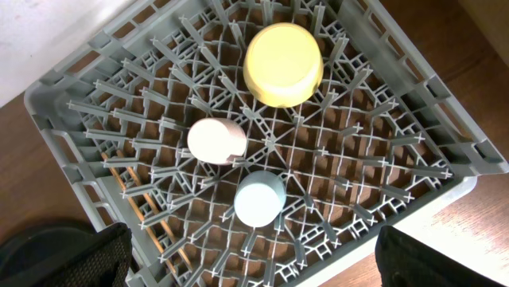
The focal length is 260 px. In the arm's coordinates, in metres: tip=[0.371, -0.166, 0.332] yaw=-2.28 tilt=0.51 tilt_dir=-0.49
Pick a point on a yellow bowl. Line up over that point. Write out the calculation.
Yellow bowl: at (283, 64)
Going straight down, the gripper lands at: (276, 181)
Offset right in the image ≈ 0.011 m
Offset up in the image ≈ 0.157 m
Image right, in the arm's axes = (cos(yaw), sin(yaw)) = (cos(-2.28), sin(-2.28)) = (-0.651, -0.759)
Image up, in the arm's axes = (-sin(yaw), cos(yaw)) = (0.759, -0.651)
Move = offset right × image right + offset up × image up = 0.011 × (-0.651, -0.759) + 0.157 × (0.759, -0.651) = (0.112, -0.111) m
Goal = tip + move = (0.371, -0.166) + (0.112, -0.111) = (0.483, -0.277) m
Distance to move = √(0.112² + (-0.111)²) = 0.158 m
Lined up before moving (within 0.02 m)? 0.158 ≥ 0.02, so no
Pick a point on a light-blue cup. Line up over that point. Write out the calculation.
Light-blue cup: at (260, 196)
Going straight down, the gripper lands at: (276, 181)
Offset right in the image ≈ -0.020 m
Offset up in the image ≈ -0.017 m
Image right, in the arm's axes = (cos(yaw), sin(yaw)) = (cos(-2.28), sin(-2.28)) = (-0.651, -0.759)
Image up, in the arm's axes = (-sin(yaw), cos(yaw)) = (0.759, -0.651)
Move = offset right × image right + offset up × image up = -0.020 × (-0.651, -0.759) + (-0.017) × (0.759, -0.651) = (0.000, 0.026) m
Goal = tip + move = (0.371, -0.166) + (0.000, 0.026) = (0.371, -0.140) m
Distance to move = √(0.000² + 0.026²) = 0.026 m
Lined up before moving (within 0.02 m)? 0.026 ≥ 0.02, so no
